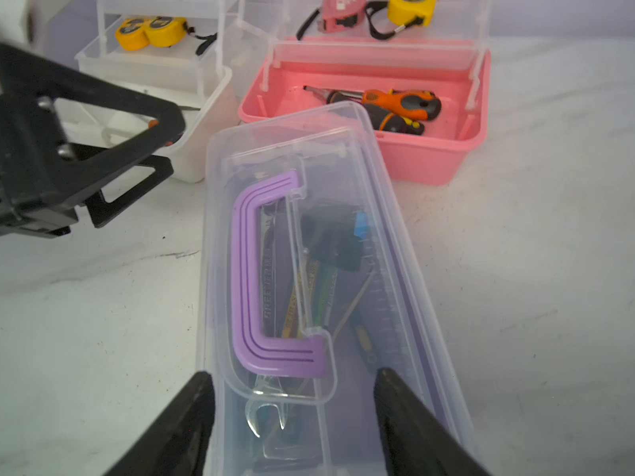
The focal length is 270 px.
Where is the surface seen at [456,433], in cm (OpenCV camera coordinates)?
(7.5, 9.9, 15.5)

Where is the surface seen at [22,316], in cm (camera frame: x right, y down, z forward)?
(-38.0, 9.5, 31.0)

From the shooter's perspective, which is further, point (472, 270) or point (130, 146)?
point (472, 270)

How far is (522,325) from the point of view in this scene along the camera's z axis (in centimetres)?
26.6

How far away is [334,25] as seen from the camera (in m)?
0.349

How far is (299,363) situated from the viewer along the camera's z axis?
15.2cm

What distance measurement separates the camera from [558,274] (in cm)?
28.2

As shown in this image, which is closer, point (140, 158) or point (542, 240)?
point (140, 158)

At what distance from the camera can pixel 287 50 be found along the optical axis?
0.350m

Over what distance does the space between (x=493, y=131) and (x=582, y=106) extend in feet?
0.386

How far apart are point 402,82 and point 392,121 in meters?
0.073

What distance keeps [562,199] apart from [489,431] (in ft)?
0.785

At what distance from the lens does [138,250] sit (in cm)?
33.6

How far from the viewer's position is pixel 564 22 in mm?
414

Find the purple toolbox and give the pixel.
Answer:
(381, 288)

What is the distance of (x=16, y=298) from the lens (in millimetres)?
321

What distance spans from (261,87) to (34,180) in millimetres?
292

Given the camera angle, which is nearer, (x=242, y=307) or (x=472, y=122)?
(x=242, y=307)
